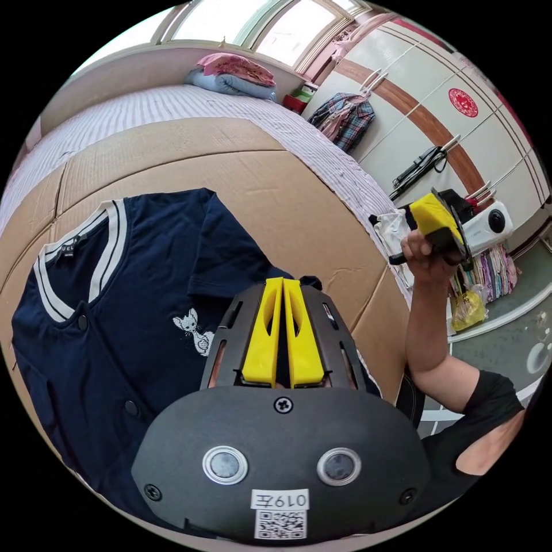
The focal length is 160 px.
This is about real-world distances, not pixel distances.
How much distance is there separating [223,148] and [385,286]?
665mm

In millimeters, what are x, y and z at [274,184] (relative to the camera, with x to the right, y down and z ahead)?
(-11, -260, 397)

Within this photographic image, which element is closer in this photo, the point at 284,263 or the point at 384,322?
the point at 284,263

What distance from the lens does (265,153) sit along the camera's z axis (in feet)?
1.477

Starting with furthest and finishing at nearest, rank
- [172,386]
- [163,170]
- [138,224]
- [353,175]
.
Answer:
[353,175], [163,170], [138,224], [172,386]

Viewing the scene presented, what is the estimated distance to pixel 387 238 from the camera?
58.4 centimetres

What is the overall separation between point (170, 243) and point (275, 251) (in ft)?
0.628

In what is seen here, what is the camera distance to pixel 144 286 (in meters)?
0.182

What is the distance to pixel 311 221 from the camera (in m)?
0.398

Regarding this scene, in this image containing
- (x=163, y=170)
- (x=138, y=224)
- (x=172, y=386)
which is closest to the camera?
(x=172, y=386)

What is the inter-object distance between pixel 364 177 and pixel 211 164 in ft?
3.454

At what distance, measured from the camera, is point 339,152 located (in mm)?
912

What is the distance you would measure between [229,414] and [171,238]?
267mm

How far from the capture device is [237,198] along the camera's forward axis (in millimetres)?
324

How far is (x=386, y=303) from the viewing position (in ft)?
1.403

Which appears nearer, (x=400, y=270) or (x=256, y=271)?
(x=256, y=271)

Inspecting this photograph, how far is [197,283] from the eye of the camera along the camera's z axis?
0.212 metres

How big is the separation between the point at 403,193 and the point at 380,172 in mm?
369

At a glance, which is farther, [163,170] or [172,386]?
[163,170]

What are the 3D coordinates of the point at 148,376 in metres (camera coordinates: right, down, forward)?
(-0.165, 0.122, 0.141)

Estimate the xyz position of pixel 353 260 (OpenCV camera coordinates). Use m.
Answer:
(0.205, -0.052, 0.415)

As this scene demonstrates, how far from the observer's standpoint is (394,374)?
1.152ft

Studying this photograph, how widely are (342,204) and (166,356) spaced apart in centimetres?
62.4
